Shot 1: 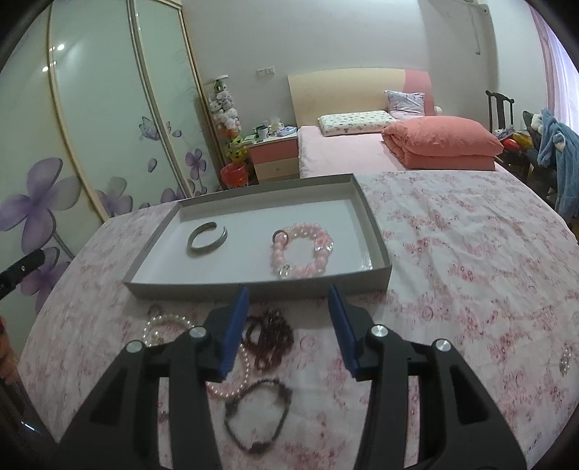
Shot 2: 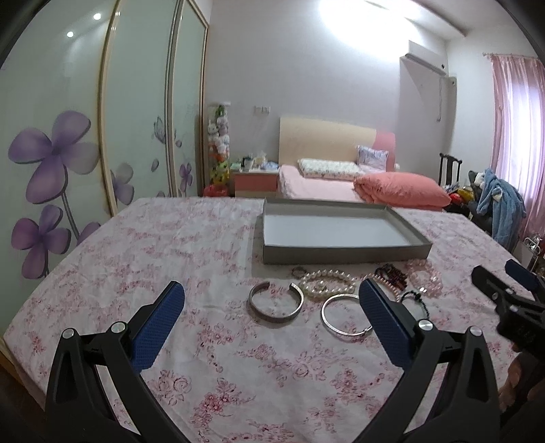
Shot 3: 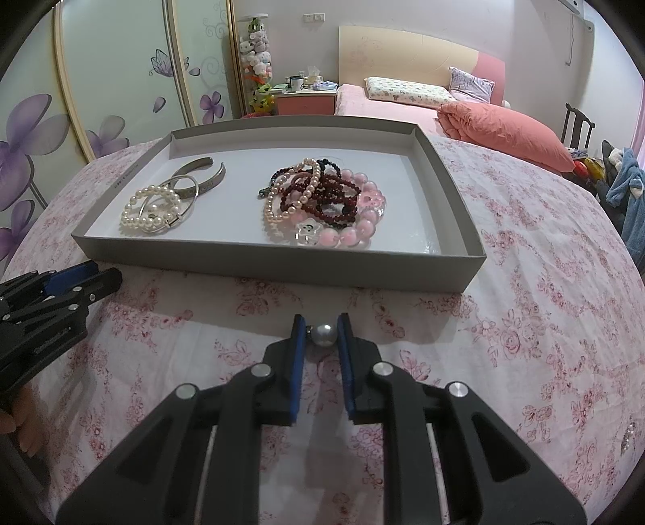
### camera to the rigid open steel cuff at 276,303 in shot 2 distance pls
Estimated at 0.8 feet.

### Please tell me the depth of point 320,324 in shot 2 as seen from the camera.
0.7 feet from the camera.

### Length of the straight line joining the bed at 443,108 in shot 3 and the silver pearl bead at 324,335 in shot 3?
My estimate is 5.0 feet.

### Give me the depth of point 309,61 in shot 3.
Roughly 5.1 feet from the viewpoint.

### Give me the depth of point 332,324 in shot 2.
The camera is 0.7 feet from point 332,324 in shot 2.

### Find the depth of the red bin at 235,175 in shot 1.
The camera is 6.5 feet from the red bin at 235,175 in shot 1.

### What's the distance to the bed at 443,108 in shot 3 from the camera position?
It's about 3.6 feet away.

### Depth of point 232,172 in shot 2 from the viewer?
I'd estimate 7.0 feet.

